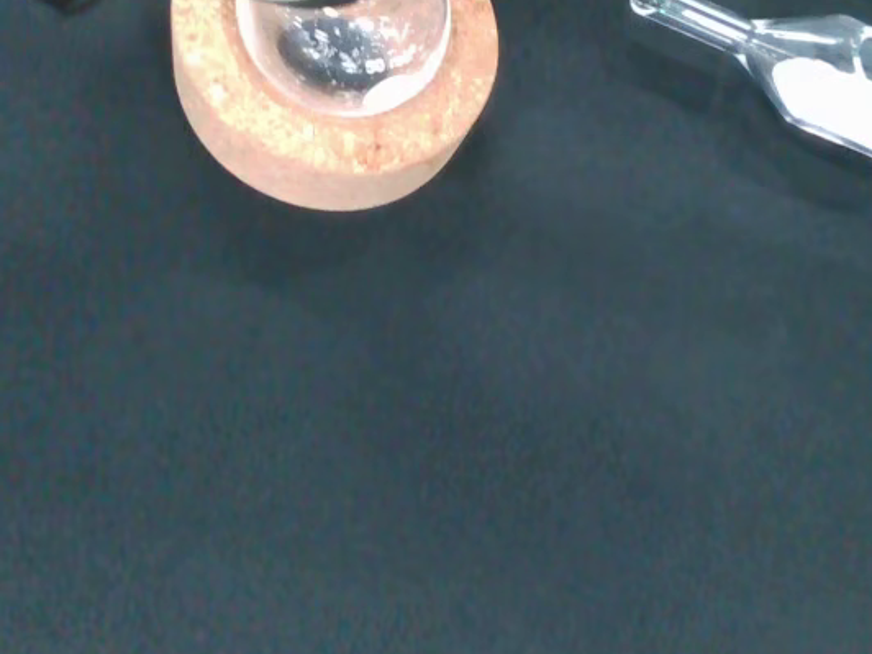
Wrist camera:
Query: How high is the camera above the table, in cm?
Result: 25.2cm.
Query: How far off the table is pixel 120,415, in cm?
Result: 0.0cm.
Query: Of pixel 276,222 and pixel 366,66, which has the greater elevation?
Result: Pixel 366,66.
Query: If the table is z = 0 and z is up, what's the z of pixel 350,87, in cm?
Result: 3.0cm.
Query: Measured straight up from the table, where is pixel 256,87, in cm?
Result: 2.8cm.
